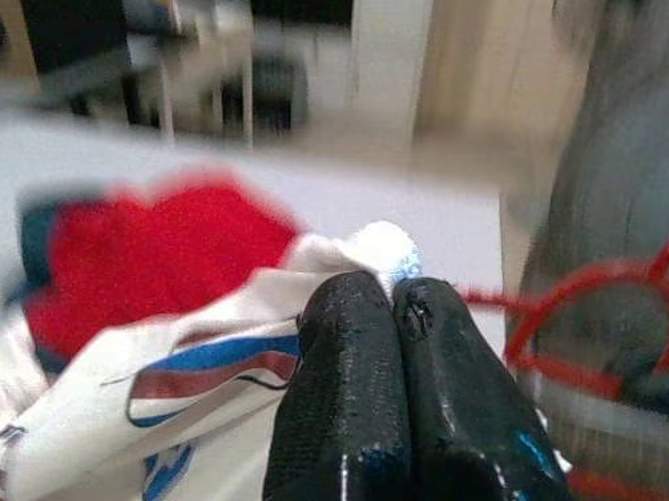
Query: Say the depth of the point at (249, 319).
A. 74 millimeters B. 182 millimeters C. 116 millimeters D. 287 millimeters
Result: C
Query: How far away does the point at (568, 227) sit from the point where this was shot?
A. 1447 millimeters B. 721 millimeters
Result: B
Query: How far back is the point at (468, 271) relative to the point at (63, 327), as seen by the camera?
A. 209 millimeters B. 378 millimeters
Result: A
